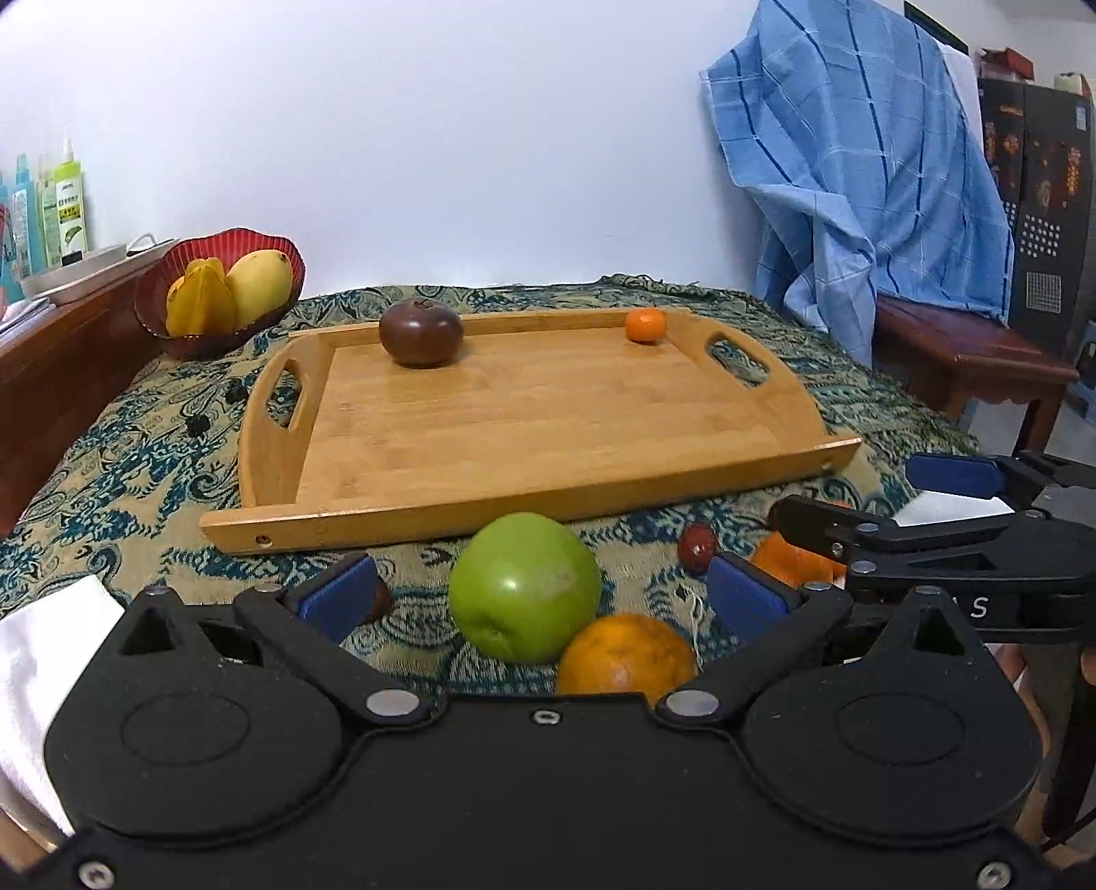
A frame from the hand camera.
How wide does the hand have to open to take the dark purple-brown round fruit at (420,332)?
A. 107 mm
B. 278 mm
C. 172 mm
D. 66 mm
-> D.
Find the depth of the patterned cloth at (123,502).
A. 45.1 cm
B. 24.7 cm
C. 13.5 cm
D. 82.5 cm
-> B.
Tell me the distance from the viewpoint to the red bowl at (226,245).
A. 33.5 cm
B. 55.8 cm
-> B.
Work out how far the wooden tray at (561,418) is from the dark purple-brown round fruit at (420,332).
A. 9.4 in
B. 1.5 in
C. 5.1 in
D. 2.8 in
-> C.
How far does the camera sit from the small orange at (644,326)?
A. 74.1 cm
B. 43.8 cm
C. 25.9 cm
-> B.
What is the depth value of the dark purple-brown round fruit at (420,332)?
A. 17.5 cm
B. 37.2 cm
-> B.
